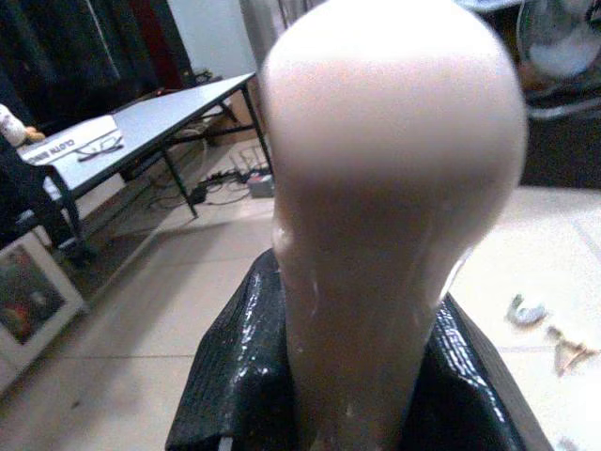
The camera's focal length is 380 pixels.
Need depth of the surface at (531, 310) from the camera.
94.0 centimeters
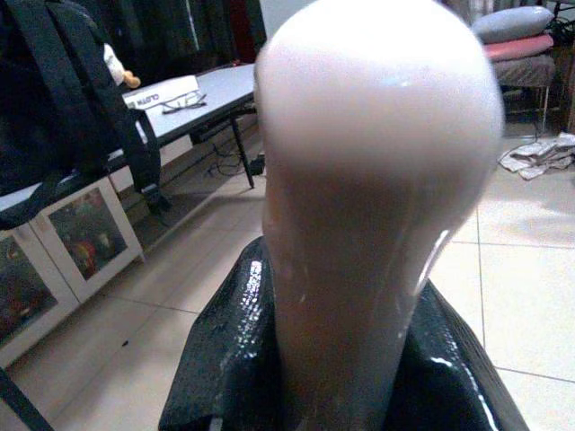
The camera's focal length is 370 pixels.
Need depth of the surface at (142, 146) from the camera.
62.7 centimeters
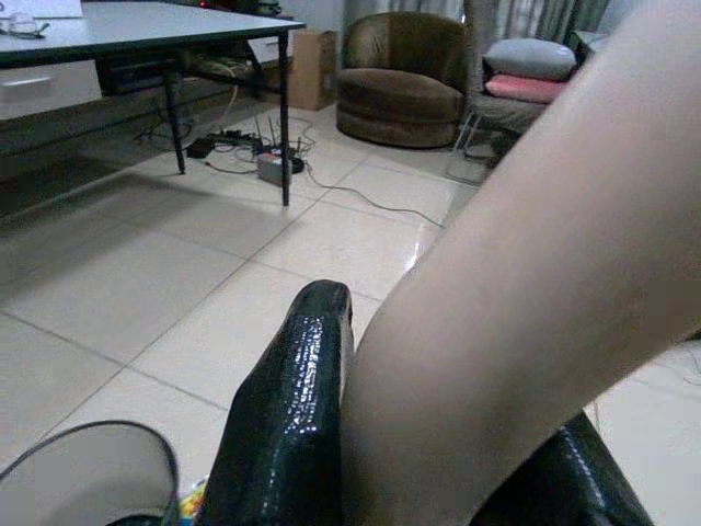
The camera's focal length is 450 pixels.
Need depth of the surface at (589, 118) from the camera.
5.6 centimeters
